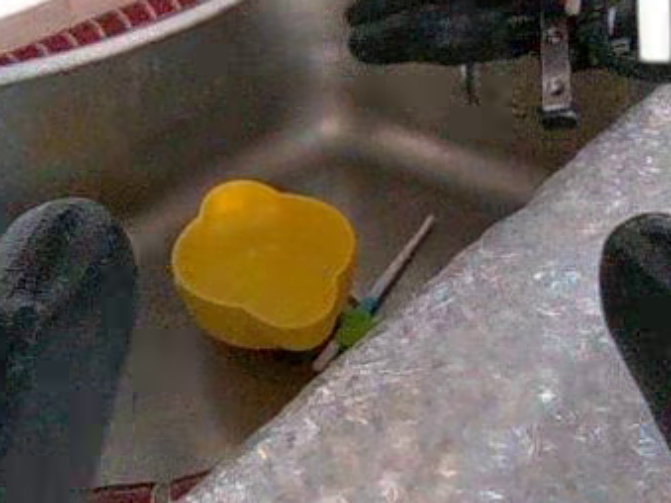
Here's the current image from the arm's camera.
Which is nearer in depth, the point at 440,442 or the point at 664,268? Should be the point at 664,268.
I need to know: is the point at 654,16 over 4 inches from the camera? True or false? true
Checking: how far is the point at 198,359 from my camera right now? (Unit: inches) About 17.7 inches.
